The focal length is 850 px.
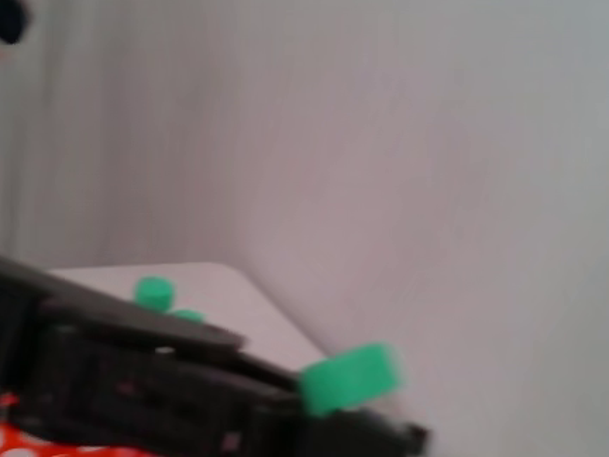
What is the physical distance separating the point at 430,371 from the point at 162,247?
41.0 centimetres

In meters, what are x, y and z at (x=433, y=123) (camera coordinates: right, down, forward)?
(0.089, -0.073, 0.598)

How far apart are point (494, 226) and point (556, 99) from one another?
0.297ft

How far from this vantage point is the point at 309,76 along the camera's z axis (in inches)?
27.84

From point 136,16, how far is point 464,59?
494 millimetres

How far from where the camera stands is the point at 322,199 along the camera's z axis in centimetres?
70.5

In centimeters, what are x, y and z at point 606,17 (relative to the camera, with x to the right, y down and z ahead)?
(16.6, -11.6, 48.6)

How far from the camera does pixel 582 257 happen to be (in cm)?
50.9

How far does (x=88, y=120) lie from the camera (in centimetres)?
106.9

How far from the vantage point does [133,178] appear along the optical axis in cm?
97.9

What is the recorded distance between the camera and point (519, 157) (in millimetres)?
540

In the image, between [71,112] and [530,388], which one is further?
[71,112]

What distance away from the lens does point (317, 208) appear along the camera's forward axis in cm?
71.1

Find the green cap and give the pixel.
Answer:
[347,378]

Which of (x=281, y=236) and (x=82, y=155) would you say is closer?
(x=281, y=236)

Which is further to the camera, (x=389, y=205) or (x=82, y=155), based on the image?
(x=82, y=155)

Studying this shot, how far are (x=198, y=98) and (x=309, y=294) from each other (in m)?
0.251

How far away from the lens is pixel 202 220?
0.864 m
